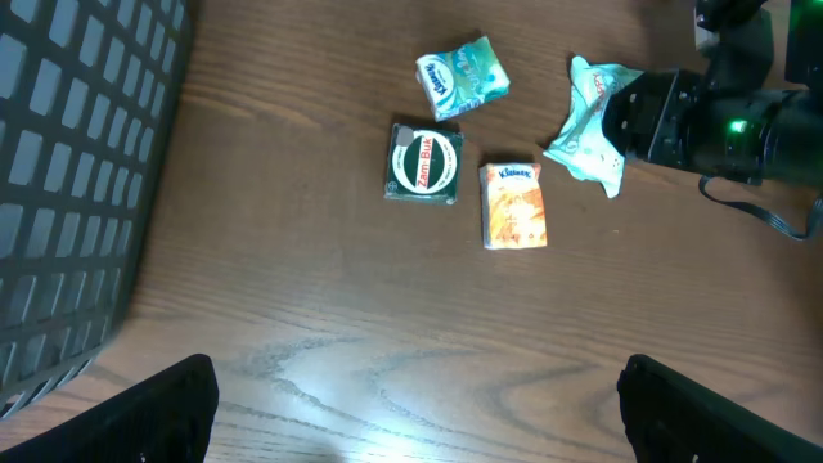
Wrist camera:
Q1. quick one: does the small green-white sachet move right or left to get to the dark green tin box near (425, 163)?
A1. left

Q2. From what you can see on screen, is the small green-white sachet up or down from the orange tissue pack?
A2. up

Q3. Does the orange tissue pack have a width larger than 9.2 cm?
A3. No

